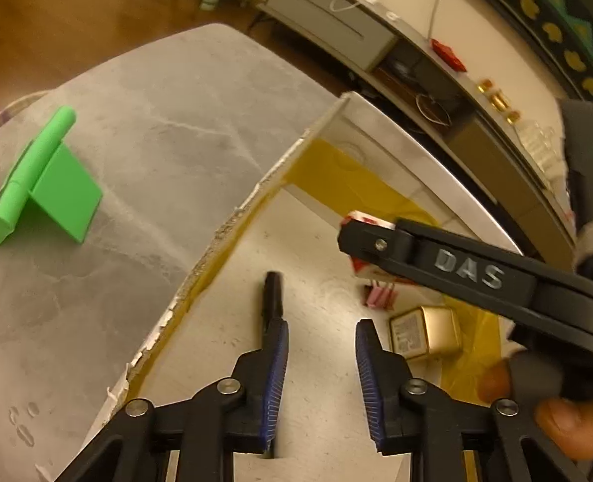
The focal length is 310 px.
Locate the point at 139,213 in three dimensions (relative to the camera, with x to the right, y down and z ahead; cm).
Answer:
(-12.1, -2.2, 21.5)

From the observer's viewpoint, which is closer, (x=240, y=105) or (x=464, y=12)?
(x=240, y=105)

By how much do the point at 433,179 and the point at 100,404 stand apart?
280mm

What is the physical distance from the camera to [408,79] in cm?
126.7

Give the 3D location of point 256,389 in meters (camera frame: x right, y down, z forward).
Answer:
(-0.011, 0.041, 0.078)

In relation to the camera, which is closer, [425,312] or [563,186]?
[425,312]

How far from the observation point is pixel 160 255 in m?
0.209

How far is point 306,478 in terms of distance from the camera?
0.172 meters

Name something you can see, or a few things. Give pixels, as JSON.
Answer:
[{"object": "green phone stand", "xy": [44, 180]}]

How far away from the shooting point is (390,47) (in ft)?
3.576

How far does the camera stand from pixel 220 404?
0.225 feet

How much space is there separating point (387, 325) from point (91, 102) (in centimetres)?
36.0

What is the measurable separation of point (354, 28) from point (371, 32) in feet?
0.255

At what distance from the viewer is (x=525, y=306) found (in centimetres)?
6.9

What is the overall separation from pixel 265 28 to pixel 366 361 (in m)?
1.788

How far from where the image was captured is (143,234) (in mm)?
210

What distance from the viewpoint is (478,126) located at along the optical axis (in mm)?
1103
